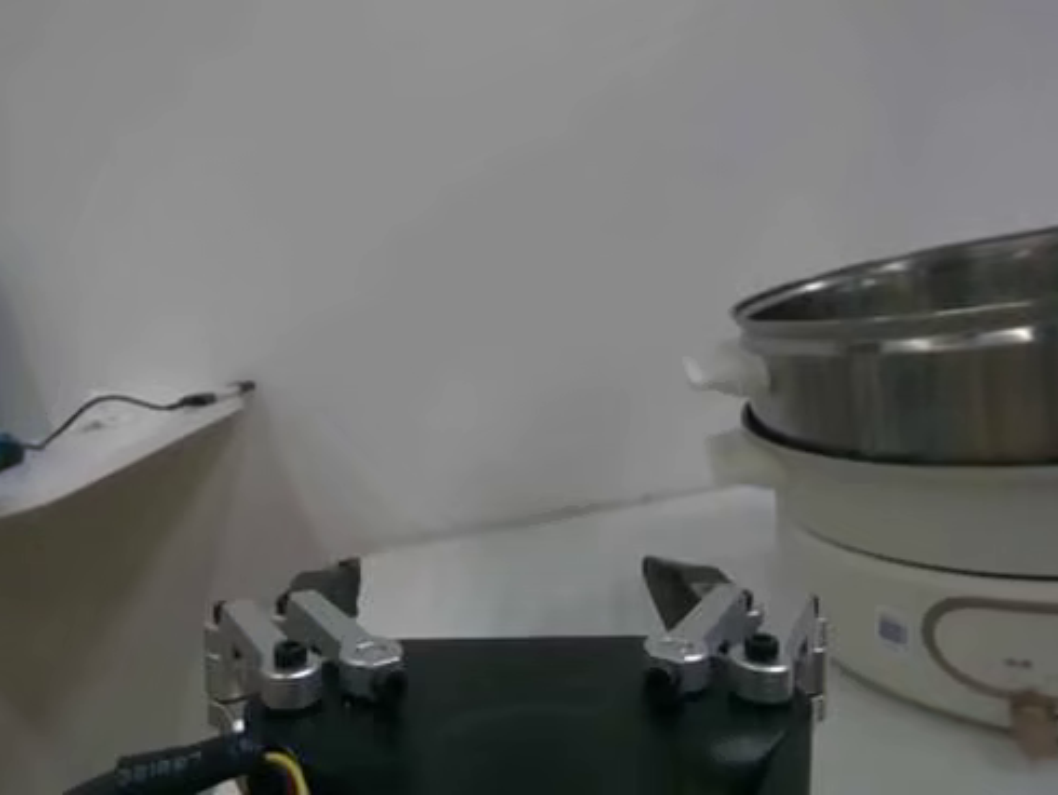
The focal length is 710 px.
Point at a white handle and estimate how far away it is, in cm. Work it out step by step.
Location: (726, 370)
Endpoints: (685, 359), (768, 374)
Size in pixels = √((768 - 685)² + (374 - 359)²) = 84 px
Real size ≈ 5.2 cm
Distance = focal length · real size / size in pixels = 710 · 5.2 / 84 = 44.0 cm
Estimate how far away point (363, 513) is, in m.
0.82
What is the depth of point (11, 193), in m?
0.81
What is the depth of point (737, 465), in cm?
45.2
